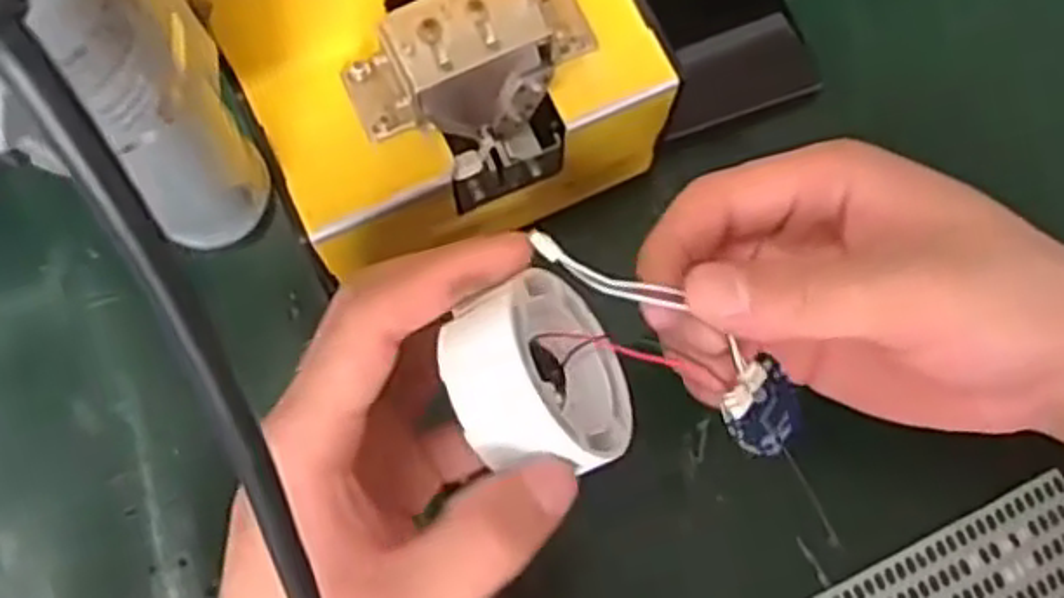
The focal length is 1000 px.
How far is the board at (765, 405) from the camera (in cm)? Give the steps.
Edges: (733, 440), (792, 382)
Actual size ≈ 2.2 cm
Size in the image = sqrt((792 - 733)^2 + (440 - 382)^2) = 83 px
Distance from the camera = focal length * actual size / size in the image = 1000 * 2.2 / 83 = 26.5 cm
